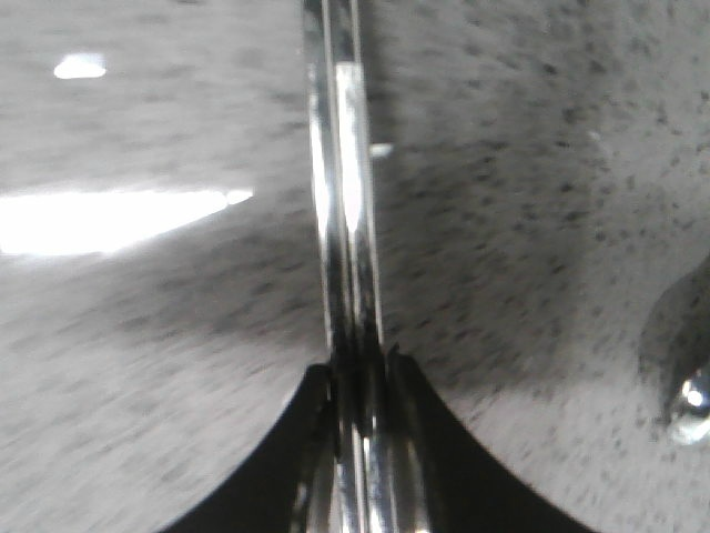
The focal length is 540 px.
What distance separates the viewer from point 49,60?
0.105m

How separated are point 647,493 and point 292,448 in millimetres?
121

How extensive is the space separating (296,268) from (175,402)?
0.046 m

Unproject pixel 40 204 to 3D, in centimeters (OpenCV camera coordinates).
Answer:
(-6.5, -1.0, 11.5)

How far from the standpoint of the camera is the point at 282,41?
0.106m

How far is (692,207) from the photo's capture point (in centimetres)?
12.4

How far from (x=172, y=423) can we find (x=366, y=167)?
82 millimetres

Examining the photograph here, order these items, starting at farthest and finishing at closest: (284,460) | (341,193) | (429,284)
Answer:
(429,284)
(341,193)
(284,460)

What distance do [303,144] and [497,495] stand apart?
7.5 centimetres

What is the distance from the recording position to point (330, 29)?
0.330 ft

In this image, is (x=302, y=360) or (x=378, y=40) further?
(x=302, y=360)

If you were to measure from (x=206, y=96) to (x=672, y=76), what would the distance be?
95 millimetres

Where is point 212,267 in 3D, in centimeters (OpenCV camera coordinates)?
(-3.1, 0.3, 12.2)

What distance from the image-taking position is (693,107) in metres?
0.115

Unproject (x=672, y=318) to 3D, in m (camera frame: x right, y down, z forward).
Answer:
(0.078, 0.016, 0.133)

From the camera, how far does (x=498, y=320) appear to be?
0.429ft

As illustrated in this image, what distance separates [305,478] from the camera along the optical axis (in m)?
0.073

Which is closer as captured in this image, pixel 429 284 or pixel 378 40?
pixel 378 40

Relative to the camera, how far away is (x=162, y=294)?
123 mm

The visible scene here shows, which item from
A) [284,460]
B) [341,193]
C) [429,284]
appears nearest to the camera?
[284,460]

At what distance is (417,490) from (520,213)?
6.8cm

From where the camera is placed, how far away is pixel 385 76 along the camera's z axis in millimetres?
109

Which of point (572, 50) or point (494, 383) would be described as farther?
point (494, 383)
